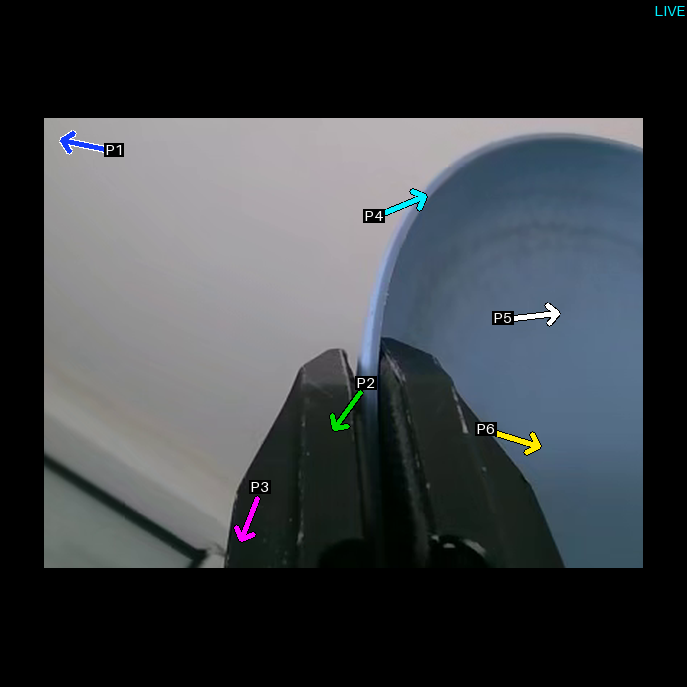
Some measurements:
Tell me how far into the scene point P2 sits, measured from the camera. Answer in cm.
Judging by eye, point P2 is 7.1 cm from the camera.
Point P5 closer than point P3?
no
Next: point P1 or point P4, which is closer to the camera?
Between point P1 and point P4, the one that comes first in depth is point P4.
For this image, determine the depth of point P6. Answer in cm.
The distance between the lens and point P6 is 13.8 cm.
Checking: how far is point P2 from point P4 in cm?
The actual distance between point P2 and point P4 is close to 6.3 cm.
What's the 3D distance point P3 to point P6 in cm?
The actual distance between point P3 and point P6 is close to 9.6 cm.
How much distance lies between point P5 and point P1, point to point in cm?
The 3D distance between point P5 and point P1 comes to 87.1 cm.
